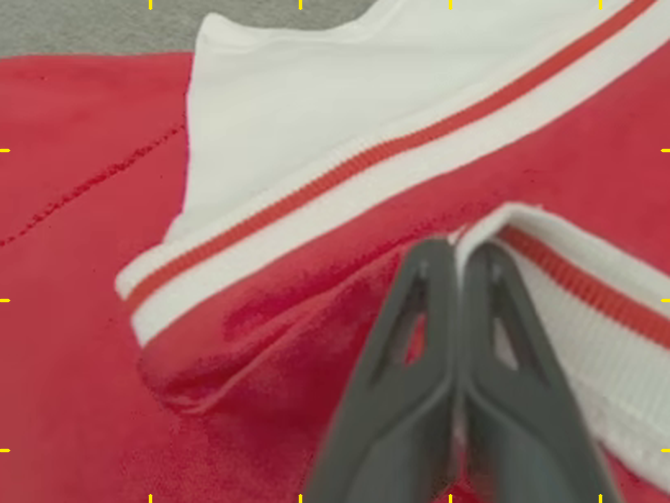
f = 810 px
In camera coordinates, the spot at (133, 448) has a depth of 15.6 cm.
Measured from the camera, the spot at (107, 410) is 16.3 cm away.
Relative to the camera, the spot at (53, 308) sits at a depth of 18.9 cm.
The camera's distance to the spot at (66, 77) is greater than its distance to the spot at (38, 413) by 9.3 cm.
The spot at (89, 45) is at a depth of 29.2 cm.
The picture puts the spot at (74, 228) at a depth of 20.5 cm.
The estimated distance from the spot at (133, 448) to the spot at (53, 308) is 4.8 cm.
